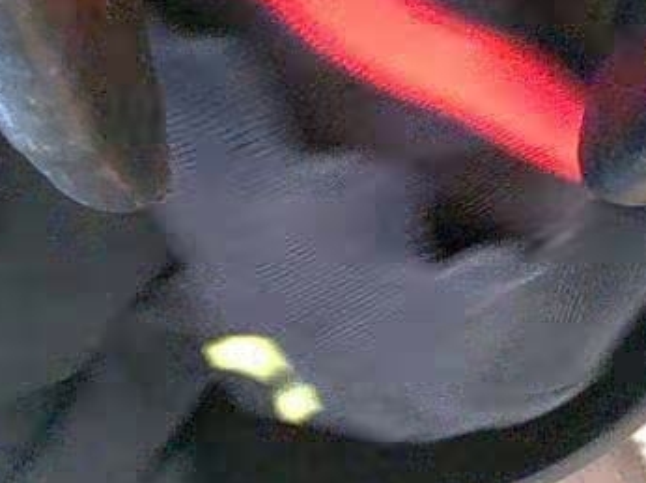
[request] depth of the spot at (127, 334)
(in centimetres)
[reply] It's about 28.3 cm away.
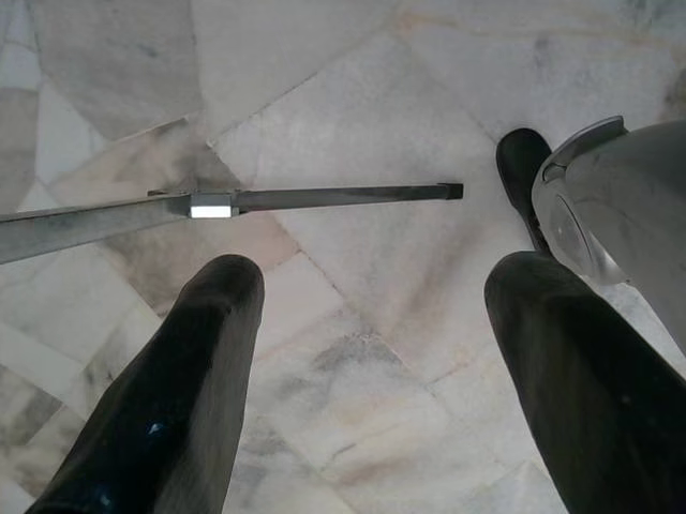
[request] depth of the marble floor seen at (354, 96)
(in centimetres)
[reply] It's about 60.5 cm away.
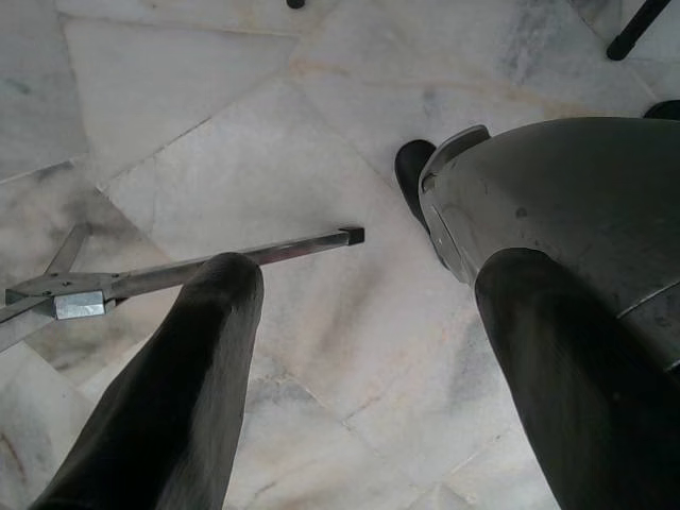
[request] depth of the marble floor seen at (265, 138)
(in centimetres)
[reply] It's about 59.8 cm away.
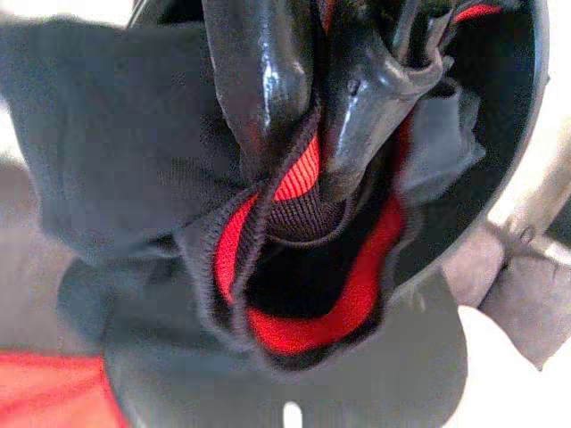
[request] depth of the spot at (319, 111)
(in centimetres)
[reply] It's about 6.1 cm away.
